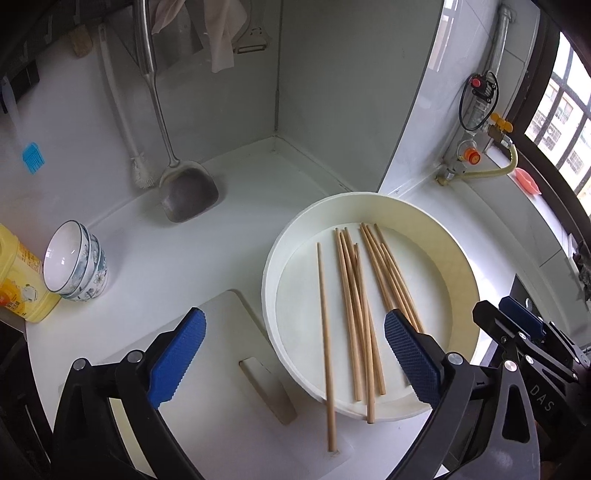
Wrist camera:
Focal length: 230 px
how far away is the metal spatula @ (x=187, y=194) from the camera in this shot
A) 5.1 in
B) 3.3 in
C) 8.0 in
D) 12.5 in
D)
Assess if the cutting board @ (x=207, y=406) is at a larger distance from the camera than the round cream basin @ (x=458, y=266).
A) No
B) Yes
A)
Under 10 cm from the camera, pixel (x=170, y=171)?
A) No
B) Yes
A)
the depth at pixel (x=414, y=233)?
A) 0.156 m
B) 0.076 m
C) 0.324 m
C)
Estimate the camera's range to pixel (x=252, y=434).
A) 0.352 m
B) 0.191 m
B)
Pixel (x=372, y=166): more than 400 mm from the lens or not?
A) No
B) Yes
A)
